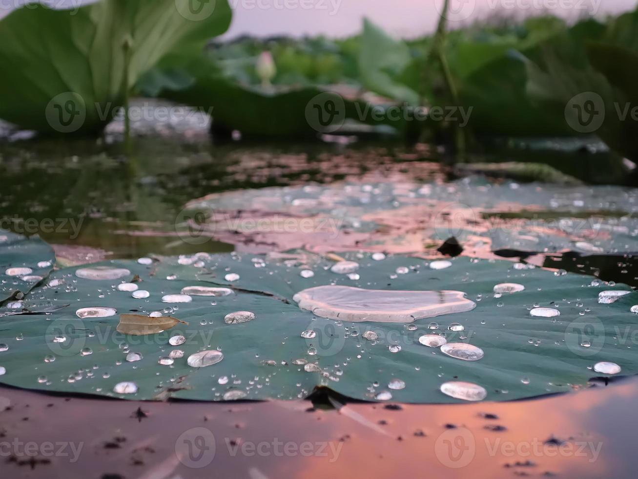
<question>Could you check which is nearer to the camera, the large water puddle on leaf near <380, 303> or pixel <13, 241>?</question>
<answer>The large water puddle on leaf near <380, 303></answer>
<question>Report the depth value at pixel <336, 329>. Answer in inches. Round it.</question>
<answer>14 in</answer>
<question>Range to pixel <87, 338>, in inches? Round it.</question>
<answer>14 in</answer>
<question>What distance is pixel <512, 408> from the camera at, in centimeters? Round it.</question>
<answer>32 cm</answer>
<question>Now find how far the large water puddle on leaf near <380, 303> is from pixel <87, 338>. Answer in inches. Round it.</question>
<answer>5 in</answer>
